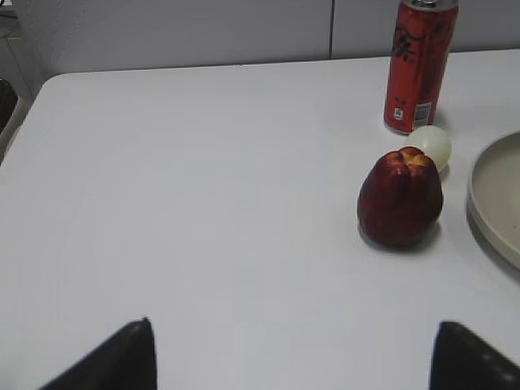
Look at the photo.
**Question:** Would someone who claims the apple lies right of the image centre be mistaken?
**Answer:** No.

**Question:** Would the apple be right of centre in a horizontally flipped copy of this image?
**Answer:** No.

